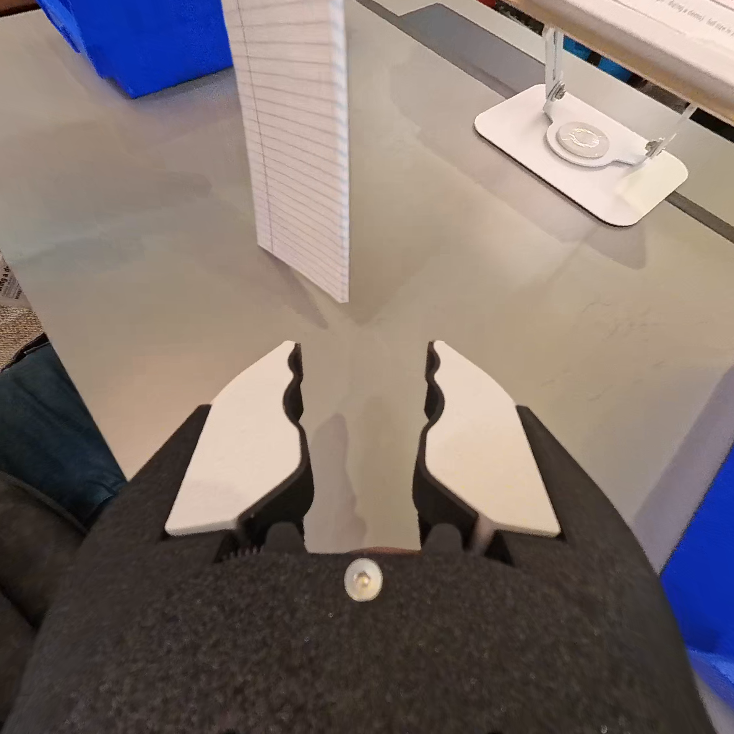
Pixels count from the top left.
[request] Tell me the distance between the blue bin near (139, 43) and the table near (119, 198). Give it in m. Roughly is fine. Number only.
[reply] 0.17
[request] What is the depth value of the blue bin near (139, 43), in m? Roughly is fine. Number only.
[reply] 0.32
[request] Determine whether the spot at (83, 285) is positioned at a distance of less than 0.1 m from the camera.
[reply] No
